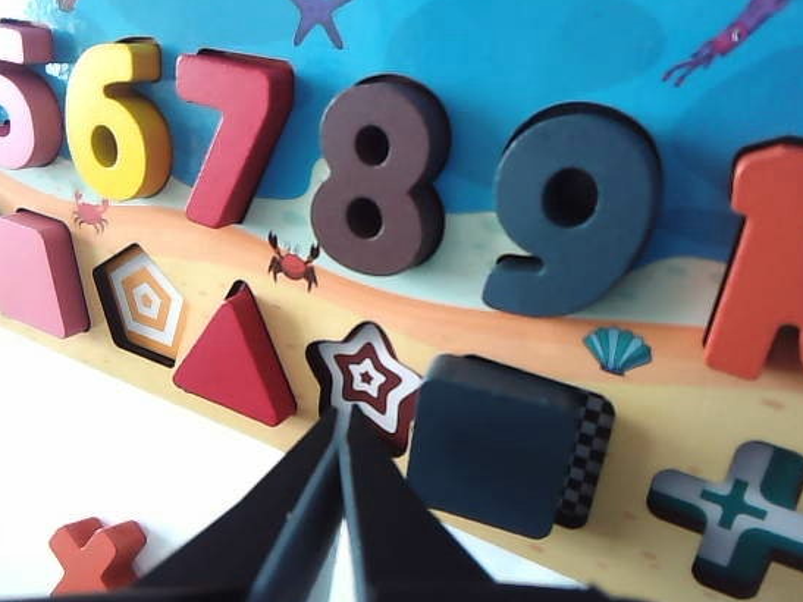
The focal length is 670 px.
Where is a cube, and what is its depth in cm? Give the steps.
Location: (498, 444)
Edge pixels: (414, 420), (599, 476)
Size in the image = √((599 − 414)² + (476 − 420)²) = 193 px
True size ≈ 4.4 cm
Distance = focal length × true size / size in the image = 670 × 4.4 / 193 = 15.3 cm
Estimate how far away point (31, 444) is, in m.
0.236
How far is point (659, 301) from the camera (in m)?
0.126
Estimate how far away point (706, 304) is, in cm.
12.3
